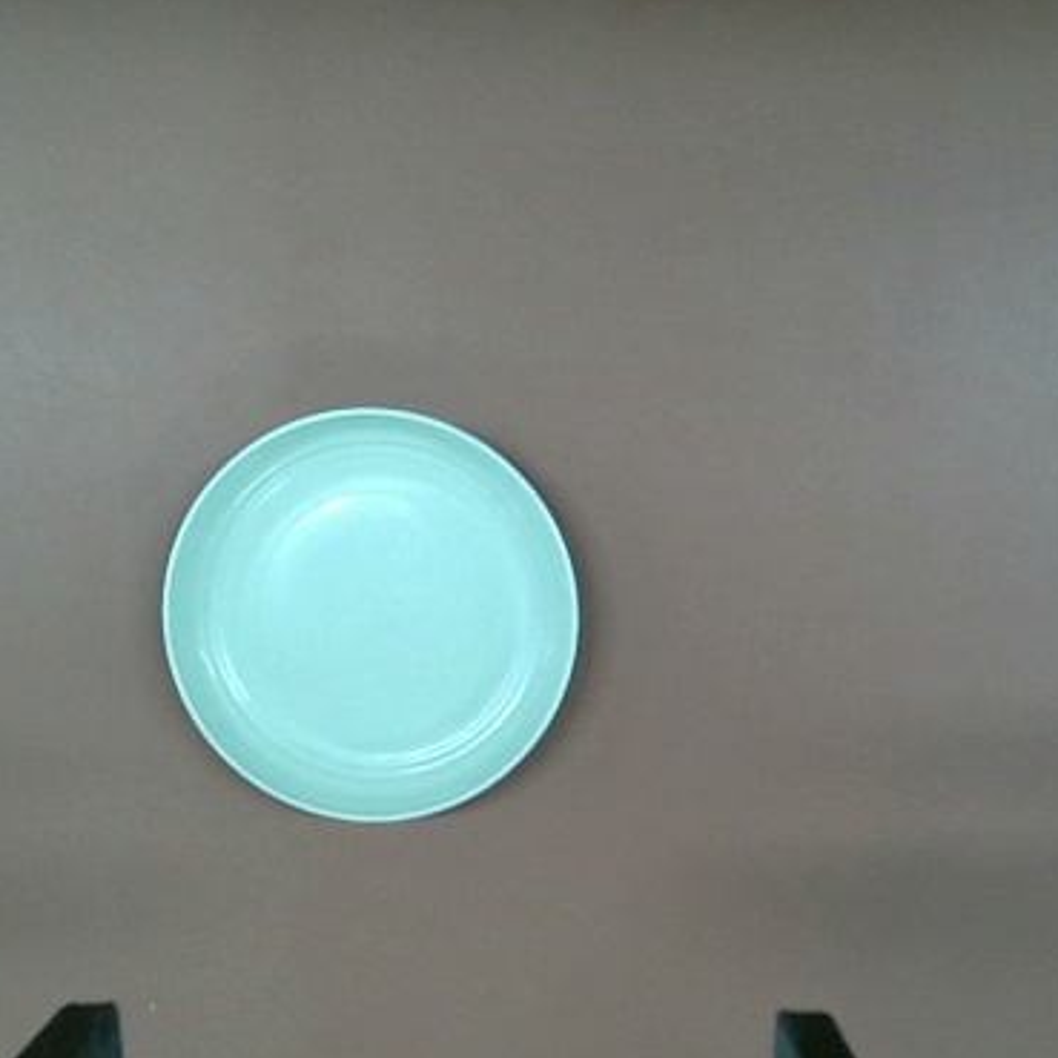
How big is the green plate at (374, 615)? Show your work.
Physical span ≈ 20.0 cm
Edge pixels: (161, 615), (580, 615)
Span in the image = 580 - 161 = 419 px
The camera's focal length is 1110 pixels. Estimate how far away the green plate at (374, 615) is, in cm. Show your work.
Distance = focal length × physical span / span in the image = 1110 × 20.0 / 419 = 53.0 cm
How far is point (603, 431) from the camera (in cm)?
53.9
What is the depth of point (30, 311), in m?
0.54
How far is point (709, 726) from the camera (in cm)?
55.5
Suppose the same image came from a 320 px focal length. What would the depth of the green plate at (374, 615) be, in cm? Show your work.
Distance = focal length × physical span / span in the image = 320 × 20.0 / 419 = 15.3 cm
